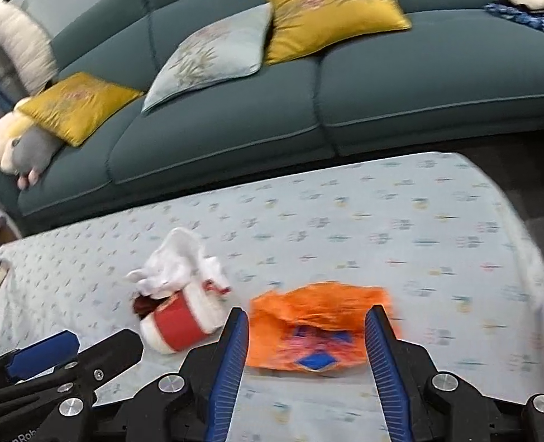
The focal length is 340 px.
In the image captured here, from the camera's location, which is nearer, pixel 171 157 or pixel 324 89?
pixel 324 89

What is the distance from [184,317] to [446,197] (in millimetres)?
318

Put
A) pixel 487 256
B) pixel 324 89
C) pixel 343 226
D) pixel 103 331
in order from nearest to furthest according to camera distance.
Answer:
pixel 487 256 → pixel 343 226 → pixel 103 331 → pixel 324 89

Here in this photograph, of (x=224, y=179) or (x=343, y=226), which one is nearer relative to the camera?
(x=343, y=226)

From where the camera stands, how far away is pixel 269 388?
0.292 metres

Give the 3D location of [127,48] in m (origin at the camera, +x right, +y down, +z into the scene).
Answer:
(-0.677, -0.787, 1.354)

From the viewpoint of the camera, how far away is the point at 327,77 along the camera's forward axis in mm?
812

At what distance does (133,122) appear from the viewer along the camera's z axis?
1.112 m

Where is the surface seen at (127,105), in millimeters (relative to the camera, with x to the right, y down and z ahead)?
(-626, -494, 1343)

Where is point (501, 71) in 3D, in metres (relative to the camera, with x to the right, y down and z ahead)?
(0.520, -0.355, 0.621)

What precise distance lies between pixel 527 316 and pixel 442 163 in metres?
0.229

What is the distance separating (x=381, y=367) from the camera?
0.093 metres

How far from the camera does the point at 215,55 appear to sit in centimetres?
94.6

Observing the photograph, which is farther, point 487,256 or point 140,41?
point 140,41

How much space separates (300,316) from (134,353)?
0.181 meters

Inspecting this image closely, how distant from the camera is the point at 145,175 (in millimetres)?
1010

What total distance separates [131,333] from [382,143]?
2.576 feet

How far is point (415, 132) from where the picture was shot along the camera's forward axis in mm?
771

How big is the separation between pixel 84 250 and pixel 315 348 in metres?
0.493

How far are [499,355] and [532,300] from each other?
6.4 centimetres

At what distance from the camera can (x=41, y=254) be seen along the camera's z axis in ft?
2.153

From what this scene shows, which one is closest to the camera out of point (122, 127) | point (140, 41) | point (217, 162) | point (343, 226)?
point (343, 226)

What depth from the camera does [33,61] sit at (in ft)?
4.935
